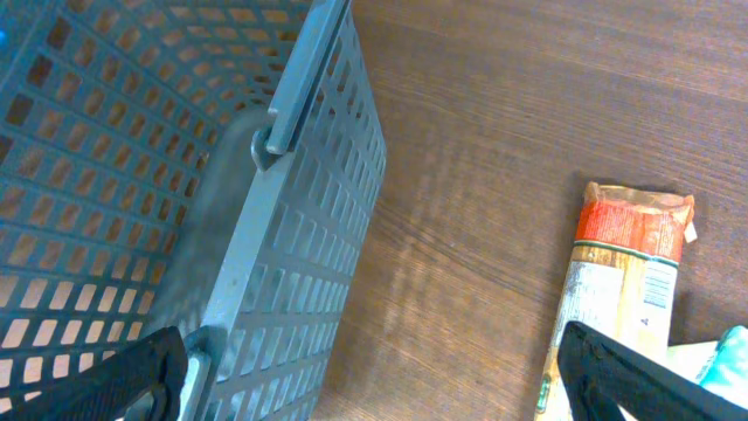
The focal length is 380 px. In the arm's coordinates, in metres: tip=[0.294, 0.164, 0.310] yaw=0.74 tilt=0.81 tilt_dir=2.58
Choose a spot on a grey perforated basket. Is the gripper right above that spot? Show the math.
Grey perforated basket: at (167, 94)
Where the gripper would land: (459, 338)
Offset right in the image ≈ -0.274 m
Offset up in the image ≈ 0.242 m
Image right, in the arm's axes = (cos(yaw), sin(yaw)) = (cos(0.74), sin(0.74)) = (0.738, 0.674)
Image up, in the arm's axes = (-sin(yaw), cos(yaw)) = (-0.674, 0.738)
Move = offset right · image right + offset up · image up = -0.274 · (0.738, 0.674) + 0.242 · (-0.674, 0.738) = (-0.365, -0.006) m
New position = tip + move = (0.294, 0.164) + (-0.365, -0.006) = (-0.071, 0.158) m
Length of the move = √((-0.365)² + (-0.006)²) = 0.365 m
Lined up (within 0.02 m)? 0.365 ≥ 0.02, so no
